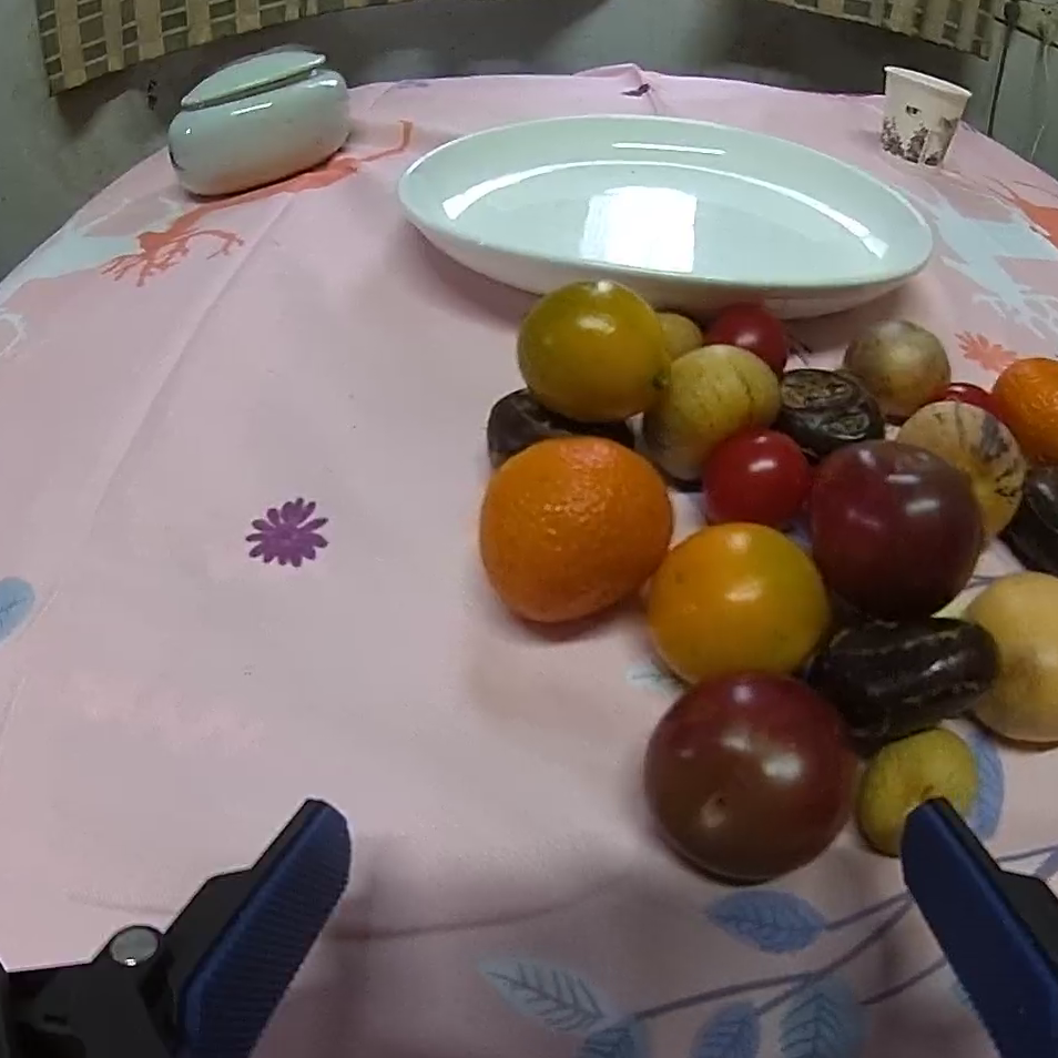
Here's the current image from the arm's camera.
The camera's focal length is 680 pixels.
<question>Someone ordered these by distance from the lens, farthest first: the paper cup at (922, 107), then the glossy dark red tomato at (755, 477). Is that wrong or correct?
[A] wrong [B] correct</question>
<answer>B</answer>
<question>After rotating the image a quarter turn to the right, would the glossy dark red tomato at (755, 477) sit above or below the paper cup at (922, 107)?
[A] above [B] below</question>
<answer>A</answer>
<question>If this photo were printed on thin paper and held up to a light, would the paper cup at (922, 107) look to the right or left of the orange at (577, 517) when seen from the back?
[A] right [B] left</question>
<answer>B</answer>
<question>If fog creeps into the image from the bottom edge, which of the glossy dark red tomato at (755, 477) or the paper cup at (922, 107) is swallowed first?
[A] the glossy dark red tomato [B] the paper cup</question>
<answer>A</answer>
